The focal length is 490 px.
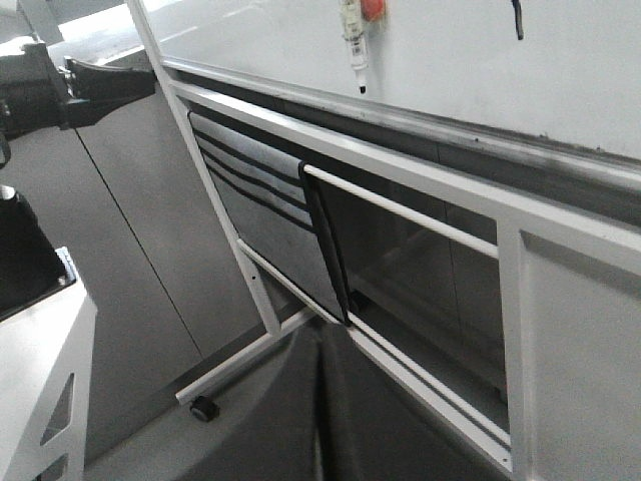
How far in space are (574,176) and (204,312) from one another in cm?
104.4

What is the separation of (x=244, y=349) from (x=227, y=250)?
0.310 m

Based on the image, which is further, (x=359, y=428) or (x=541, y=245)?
(x=541, y=245)

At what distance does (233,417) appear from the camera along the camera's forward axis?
124.8 centimetres

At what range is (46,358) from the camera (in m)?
0.416

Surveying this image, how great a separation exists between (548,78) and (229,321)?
109.6cm

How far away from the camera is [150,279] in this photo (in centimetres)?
109.7

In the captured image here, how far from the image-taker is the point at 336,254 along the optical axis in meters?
0.689

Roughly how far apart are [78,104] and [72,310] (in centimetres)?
18.8

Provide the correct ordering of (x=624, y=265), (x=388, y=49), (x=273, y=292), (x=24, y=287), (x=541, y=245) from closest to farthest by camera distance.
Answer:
1. (x=624, y=265)
2. (x=541, y=245)
3. (x=388, y=49)
4. (x=24, y=287)
5. (x=273, y=292)

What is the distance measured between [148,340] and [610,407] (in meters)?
1.018

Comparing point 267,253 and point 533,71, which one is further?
point 267,253

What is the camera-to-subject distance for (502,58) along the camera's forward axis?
0.292 m

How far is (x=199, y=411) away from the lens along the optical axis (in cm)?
124.5

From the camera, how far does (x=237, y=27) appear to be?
1.845 feet

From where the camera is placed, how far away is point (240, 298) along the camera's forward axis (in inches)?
48.87

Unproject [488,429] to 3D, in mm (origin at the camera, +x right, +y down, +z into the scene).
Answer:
(190, 231, 572)

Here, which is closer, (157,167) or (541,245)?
(541,245)

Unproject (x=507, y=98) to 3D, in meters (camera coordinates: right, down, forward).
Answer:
(0.112, -0.081, 0.303)

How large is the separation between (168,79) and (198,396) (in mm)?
793

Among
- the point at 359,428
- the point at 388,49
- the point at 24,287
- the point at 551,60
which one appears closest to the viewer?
the point at 359,428

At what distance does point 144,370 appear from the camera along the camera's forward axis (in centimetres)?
119.7

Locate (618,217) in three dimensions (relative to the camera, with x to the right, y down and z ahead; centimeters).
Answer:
(17.2, -0.7, 29.0)
